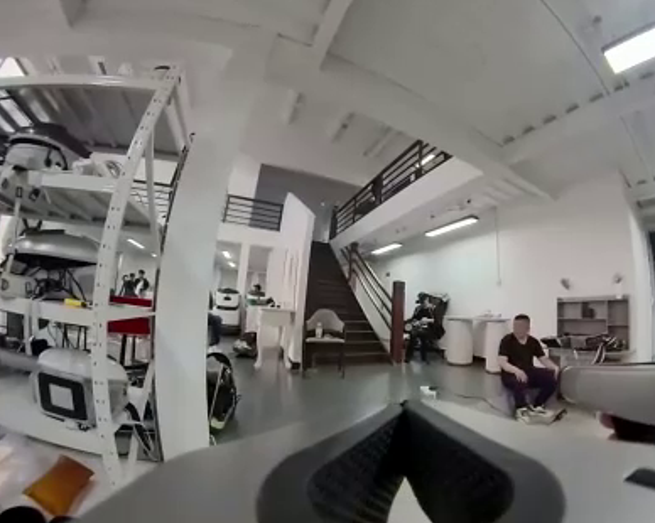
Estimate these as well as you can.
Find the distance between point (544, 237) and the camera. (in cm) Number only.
238.4
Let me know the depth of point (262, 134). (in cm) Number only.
636.2
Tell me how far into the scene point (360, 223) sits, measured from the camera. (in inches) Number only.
198.5
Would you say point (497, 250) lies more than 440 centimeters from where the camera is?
no
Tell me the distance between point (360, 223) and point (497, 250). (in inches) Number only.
105.9
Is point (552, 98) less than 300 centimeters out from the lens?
yes
